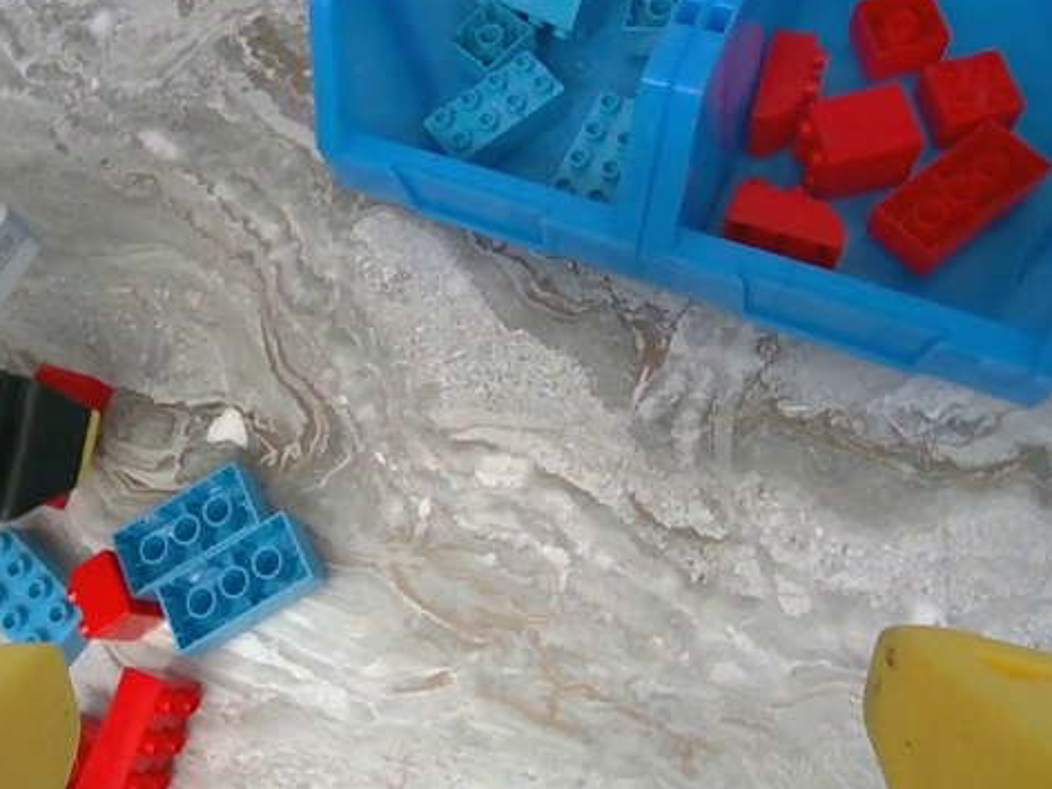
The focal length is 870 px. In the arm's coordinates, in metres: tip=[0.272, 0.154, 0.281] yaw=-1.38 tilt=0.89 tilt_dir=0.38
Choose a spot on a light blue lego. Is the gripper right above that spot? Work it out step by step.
Light blue lego: at (14, 585)
Where the gripper would land: (628, 721)
Error right in the picture ≈ -0.262 m
Error up in the picture ≈ 0.060 m
Picture right, in the arm's axes = (cos(yaw), sin(yaw)) = (cos(-1.38), sin(-1.38)) = (0.190, -0.982)
Picture up, in the arm's axes = (-sin(yaw), cos(yaw)) = (0.982, 0.190)
Move = error right × picture right + error up × picture up = -0.262 × (0.190, -0.982) + 0.060 × (0.982, 0.190) = (0.009, 0.269) m
Target = tip + move = (0.272, 0.154) + (0.009, 0.269) = (0.281, 0.423) m
Distance to move = √(0.009² + 0.269²) = 0.269 m
Lined up (within 0.02 m)? 0.269 ≥ 0.02, so no
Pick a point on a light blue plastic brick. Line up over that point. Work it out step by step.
Light blue plastic brick: at (266, 569)
Where the gripper would land: (628, 721)
Error right in the picture ≈ -0.144 m
Error up in the picture ≈ 0.062 m
Picture right, in the arm's axes = (cos(yaw), sin(yaw)) = (cos(-1.38), sin(-1.38)) = (0.190, -0.982)
Picture up, in the arm's axes = (-sin(yaw), cos(yaw)) = (0.982, 0.190)
Move = error right × picture right + error up × picture up = -0.144 × (0.190, -0.982) + 0.062 × (0.982, 0.190) = (0.034, 0.153) m
Target = tip + move = (0.272, 0.154) + (0.034, 0.153) = (0.306, 0.307) m
Distance to move = √(0.034² + 0.153²) = 0.157 m
Lined up before moving (within 0.02 m)? 0.157 ≥ 0.02, so no
